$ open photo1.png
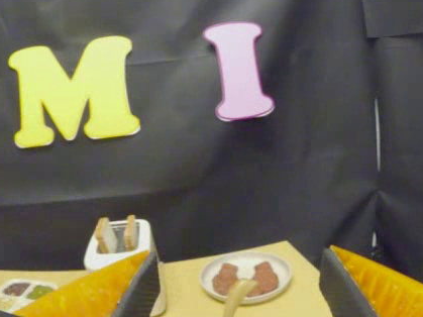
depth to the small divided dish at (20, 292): 62.0 centimetres.
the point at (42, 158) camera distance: 80.3 centimetres.
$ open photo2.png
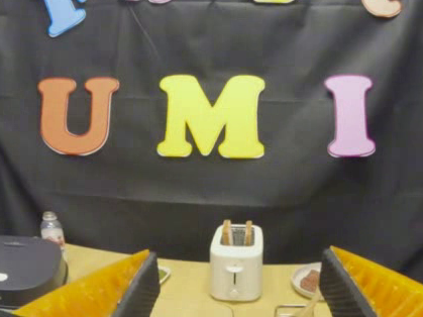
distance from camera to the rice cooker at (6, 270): 46.5 centimetres.
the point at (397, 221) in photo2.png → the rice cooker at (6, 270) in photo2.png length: 117.1 centimetres.
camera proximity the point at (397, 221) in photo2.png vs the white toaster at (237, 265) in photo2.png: The white toaster at (237, 265) in photo2.png.
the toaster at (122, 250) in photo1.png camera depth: 60.5 centimetres.
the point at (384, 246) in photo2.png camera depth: 102.8 centimetres.
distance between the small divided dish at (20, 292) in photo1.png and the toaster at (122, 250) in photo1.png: 32.9 centimetres.
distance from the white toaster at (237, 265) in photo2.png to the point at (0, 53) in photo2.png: 115.5 centimetres.
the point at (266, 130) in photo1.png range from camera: 93.9 centimetres.
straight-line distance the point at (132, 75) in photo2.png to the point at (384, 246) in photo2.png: 113.9 centimetres.
